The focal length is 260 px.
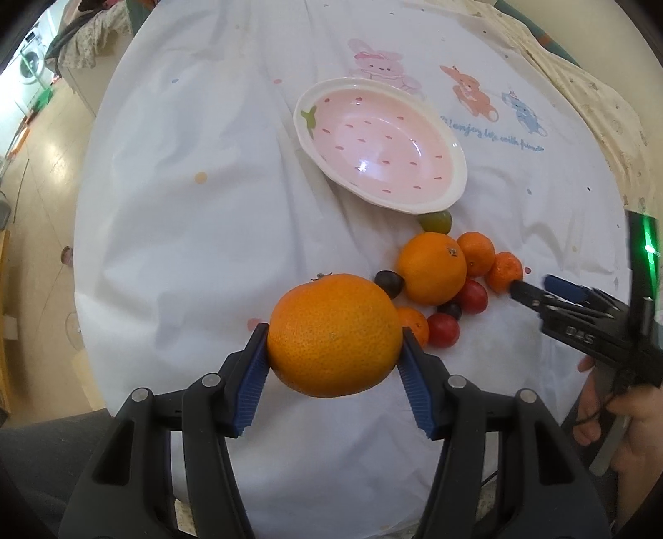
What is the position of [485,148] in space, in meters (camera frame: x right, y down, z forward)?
(0.222, -0.174, 0.291)

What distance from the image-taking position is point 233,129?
202 millimetres

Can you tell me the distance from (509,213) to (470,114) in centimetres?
17.4

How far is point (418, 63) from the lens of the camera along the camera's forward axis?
1.025 feet

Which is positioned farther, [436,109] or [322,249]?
[436,109]

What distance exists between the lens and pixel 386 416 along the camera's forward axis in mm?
167

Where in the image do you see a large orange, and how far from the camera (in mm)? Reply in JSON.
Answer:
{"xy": [334, 334], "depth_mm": 89}

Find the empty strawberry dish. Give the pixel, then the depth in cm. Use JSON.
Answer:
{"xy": [450, 196], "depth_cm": 23.2}

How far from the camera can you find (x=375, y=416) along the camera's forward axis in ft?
0.55

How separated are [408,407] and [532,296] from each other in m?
0.14

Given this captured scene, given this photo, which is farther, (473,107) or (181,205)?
(473,107)

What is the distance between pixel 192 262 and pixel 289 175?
10.9 cm

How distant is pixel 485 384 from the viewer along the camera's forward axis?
0.19 m

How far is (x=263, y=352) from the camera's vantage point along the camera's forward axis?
97mm

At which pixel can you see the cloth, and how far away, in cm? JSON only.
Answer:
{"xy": [198, 231], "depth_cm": 17.6}

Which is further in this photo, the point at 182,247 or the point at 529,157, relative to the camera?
the point at 529,157

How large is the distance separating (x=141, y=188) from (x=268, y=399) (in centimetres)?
19.8

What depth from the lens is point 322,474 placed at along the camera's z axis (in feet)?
0.47

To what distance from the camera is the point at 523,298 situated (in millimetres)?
181

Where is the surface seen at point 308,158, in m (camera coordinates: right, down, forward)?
(-0.021, -0.102, 0.221)
